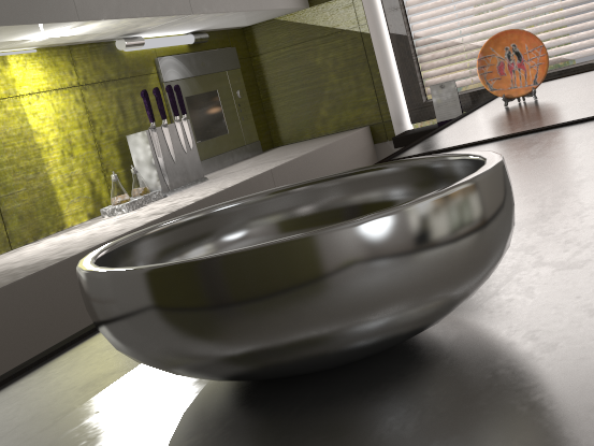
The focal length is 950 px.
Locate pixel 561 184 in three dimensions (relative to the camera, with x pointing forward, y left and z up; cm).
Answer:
(112, -31, 5)

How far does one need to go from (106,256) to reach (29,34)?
1.93 metres

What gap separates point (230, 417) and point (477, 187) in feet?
0.68

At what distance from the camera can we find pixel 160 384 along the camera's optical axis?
705 millimetres

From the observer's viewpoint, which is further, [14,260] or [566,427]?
[14,260]

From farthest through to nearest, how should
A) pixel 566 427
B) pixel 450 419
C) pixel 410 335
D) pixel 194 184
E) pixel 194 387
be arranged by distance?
1. pixel 194 184
2. pixel 194 387
3. pixel 410 335
4. pixel 450 419
5. pixel 566 427

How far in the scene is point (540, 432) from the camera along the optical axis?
458 millimetres

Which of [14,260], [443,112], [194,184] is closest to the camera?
[14,260]

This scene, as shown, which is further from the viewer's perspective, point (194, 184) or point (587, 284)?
point (194, 184)

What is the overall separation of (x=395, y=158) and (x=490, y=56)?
76cm

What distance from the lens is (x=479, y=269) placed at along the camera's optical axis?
1.95ft

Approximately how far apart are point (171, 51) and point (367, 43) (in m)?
0.88

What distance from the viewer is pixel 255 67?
4.18 m

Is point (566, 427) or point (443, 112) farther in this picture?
point (443, 112)

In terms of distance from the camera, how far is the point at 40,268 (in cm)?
201

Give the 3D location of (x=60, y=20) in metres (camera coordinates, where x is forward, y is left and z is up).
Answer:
(2.40, 0.61, 0.52)

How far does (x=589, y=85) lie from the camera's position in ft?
8.18

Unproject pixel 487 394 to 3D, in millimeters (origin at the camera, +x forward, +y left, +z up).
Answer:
(522, -102, -92)

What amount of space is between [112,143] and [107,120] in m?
0.08

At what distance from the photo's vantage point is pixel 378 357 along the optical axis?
2.09ft

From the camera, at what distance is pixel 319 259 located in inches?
21.1

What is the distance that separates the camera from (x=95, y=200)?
2.96 metres

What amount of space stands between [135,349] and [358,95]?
351 centimetres
